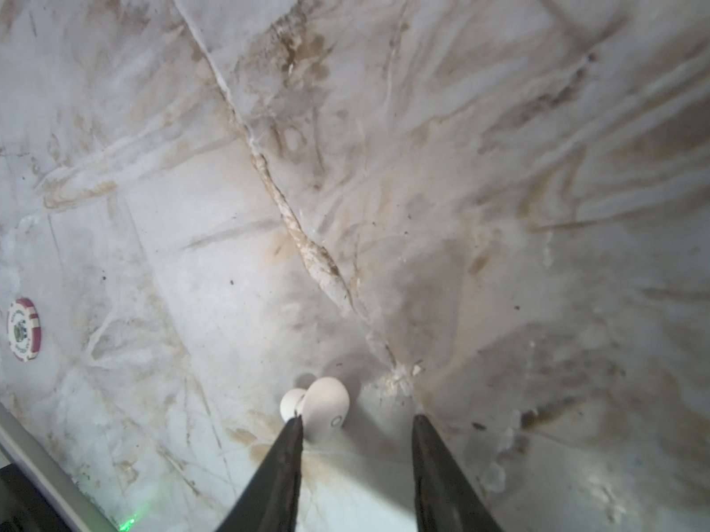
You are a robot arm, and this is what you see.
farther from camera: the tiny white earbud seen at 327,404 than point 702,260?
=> Yes
